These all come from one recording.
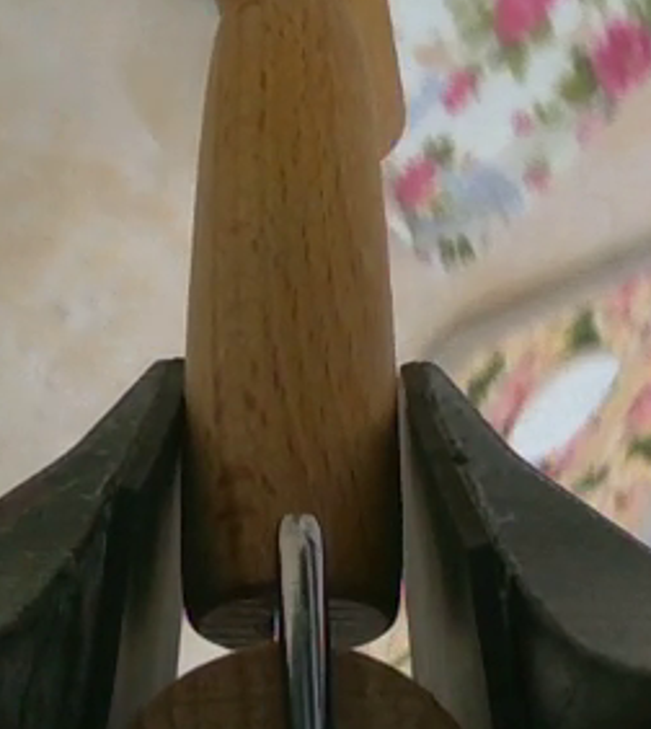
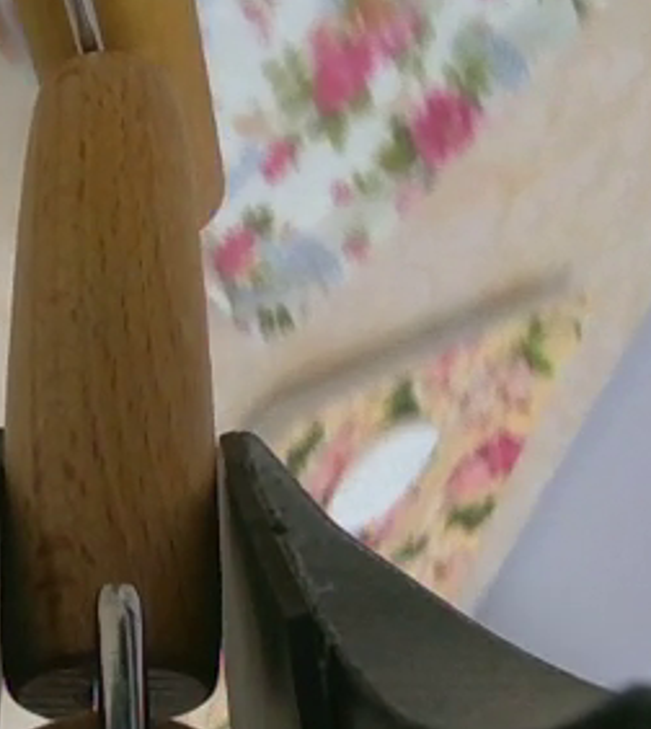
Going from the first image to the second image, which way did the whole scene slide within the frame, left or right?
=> left
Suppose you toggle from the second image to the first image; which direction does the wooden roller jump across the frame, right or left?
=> right
